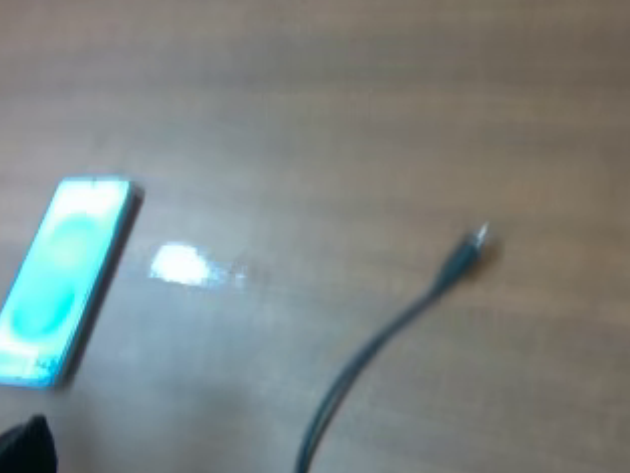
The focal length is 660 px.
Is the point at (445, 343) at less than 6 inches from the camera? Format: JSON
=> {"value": false}
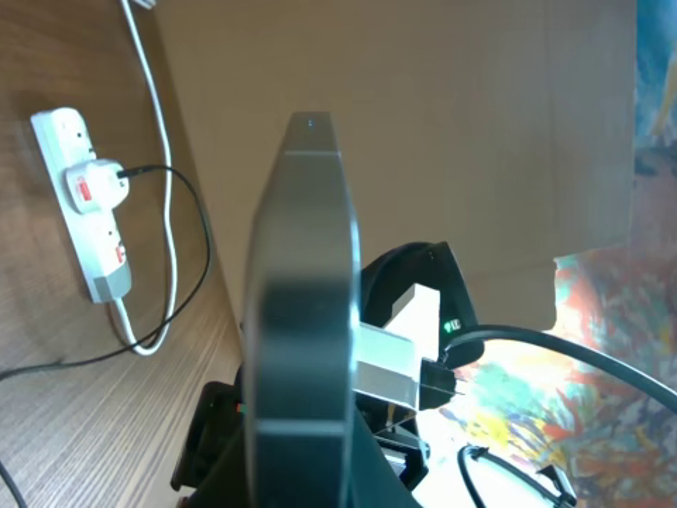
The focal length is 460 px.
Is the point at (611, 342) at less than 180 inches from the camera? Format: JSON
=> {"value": true}
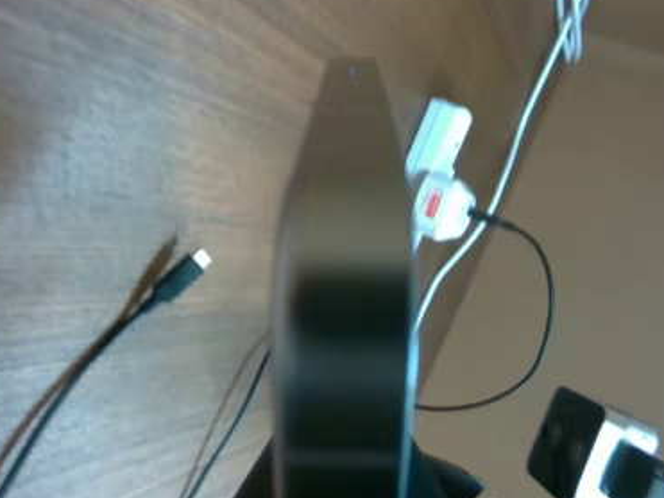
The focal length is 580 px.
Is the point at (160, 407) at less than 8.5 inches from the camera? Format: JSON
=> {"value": false}
